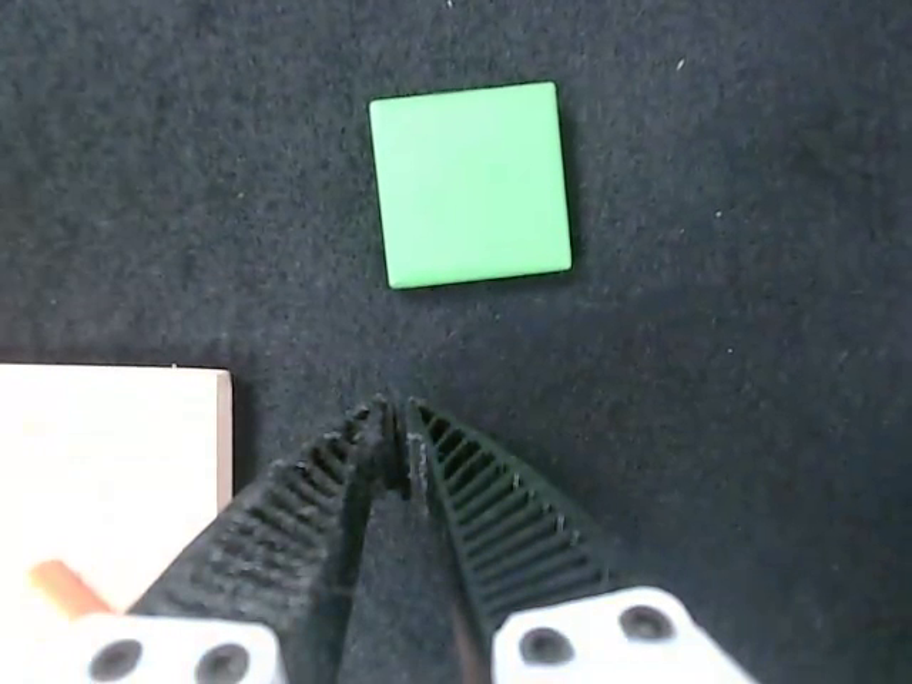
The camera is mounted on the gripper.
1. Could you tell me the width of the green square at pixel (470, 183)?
3.6 cm
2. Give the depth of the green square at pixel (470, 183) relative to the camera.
12.5 cm
